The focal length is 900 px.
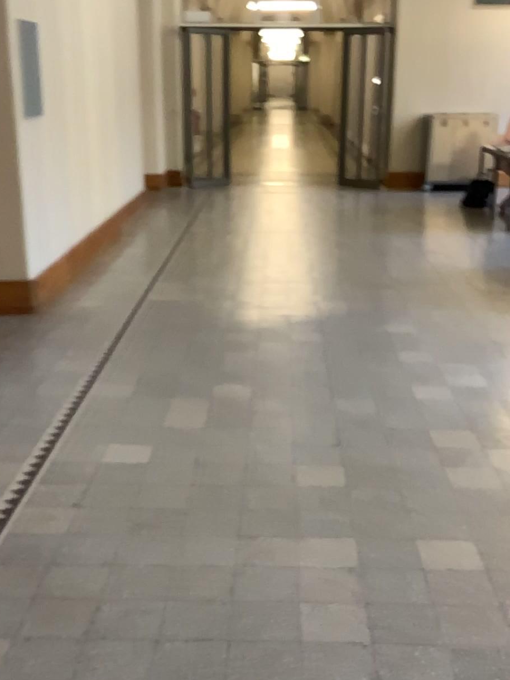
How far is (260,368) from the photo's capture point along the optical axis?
4.73 metres

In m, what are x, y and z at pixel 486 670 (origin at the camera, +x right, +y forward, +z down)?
(0.61, 2.36, 0.88)

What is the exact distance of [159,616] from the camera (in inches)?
103

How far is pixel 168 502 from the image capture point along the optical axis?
3.31 m

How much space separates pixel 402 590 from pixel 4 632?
1.18 metres

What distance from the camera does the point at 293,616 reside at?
2.61 metres

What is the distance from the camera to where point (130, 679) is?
7.63ft

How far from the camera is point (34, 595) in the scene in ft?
8.86

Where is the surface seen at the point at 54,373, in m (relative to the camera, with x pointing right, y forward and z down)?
(-1.04, 4.68, 0.17)

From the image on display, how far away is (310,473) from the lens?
3.55 metres

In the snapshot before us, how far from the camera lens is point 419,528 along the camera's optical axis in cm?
312

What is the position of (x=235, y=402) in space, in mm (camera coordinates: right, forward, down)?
(-95, 4279, 298)

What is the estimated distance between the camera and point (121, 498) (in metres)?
3.33
